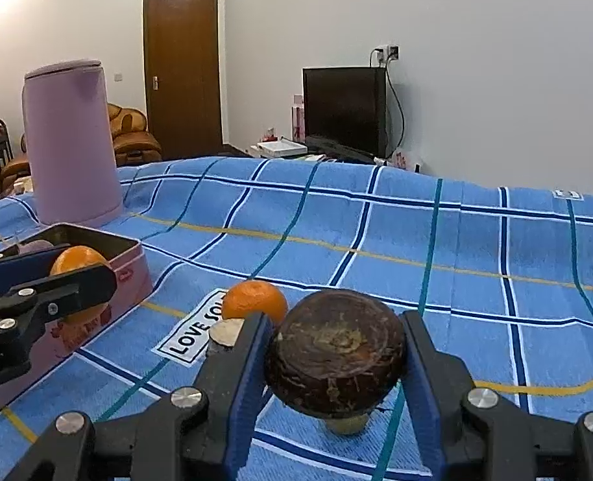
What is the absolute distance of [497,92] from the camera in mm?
1309

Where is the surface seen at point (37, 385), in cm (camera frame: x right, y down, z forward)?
(-18.5, 10.4, 22.7)

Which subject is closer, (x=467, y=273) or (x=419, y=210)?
(x=467, y=273)

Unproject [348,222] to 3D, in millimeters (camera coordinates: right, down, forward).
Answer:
(58, -20, 442)

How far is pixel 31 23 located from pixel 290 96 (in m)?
3.205

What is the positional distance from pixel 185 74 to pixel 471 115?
368.4 centimetres

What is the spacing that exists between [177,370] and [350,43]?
7.362 ft

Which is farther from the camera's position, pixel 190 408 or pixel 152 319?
pixel 152 319

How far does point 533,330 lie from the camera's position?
0.260 metres

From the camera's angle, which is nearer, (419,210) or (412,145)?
(419,210)

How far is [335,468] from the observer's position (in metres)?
0.179

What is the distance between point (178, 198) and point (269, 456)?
412 millimetres

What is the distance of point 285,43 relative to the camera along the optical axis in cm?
284.3

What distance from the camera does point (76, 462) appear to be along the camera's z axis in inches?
2.32

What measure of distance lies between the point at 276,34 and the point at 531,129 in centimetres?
239.9

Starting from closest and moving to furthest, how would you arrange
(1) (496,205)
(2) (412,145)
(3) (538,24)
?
(1) (496,205) < (3) (538,24) < (2) (412,145)

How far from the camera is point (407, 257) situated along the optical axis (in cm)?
38.9

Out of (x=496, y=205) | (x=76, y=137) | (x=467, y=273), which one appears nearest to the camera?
(x=467, y=273)

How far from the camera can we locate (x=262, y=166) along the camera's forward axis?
525 mm

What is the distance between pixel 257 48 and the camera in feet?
10.950

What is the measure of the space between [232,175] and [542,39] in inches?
48.76

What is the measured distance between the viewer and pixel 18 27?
3132mm

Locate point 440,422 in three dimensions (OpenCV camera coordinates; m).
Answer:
(0.029, 0.038, 0.072)
